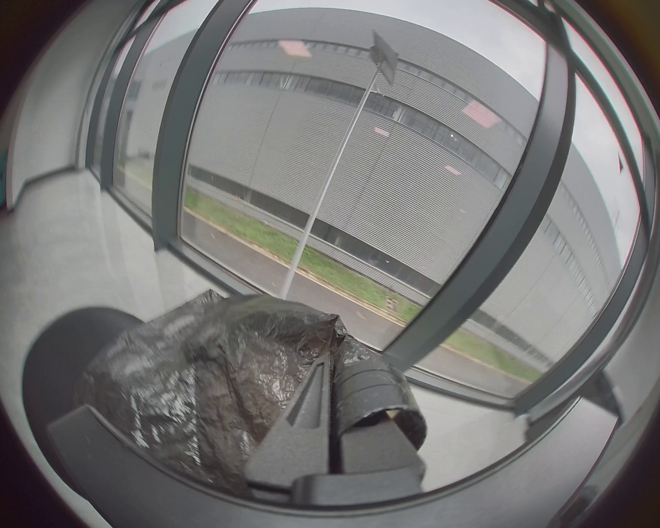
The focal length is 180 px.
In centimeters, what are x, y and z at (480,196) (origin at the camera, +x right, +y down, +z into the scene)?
(54.3, -25.0, 50.0)

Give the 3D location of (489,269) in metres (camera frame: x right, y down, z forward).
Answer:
(0.510, 0.014, 0.453)

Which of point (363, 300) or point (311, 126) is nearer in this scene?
point (311, 126)

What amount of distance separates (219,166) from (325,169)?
50.2 cm

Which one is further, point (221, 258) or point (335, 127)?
point (221, 258)

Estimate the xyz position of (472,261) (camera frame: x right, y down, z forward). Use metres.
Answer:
(0.514, -0.014, 0.539)

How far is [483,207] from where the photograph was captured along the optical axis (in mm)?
506

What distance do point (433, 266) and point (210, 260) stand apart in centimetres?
110.4

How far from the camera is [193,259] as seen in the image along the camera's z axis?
83.1 centimetres

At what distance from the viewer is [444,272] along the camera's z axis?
2.062ft

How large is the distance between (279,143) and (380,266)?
61.4 cm

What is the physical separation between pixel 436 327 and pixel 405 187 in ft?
1.682

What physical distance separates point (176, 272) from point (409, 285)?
3.718 feet

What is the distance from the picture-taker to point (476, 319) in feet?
2.163

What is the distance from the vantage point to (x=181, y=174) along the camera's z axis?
2.364ft

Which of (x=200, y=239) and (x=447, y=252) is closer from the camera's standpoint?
(x=447, y=252)

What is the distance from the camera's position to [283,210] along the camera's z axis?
2.250 feet

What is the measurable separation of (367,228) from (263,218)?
43.2 centimetres

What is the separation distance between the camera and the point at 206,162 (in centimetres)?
67.4

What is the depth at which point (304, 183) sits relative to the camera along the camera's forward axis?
0.632m

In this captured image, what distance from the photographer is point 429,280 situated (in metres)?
0.655
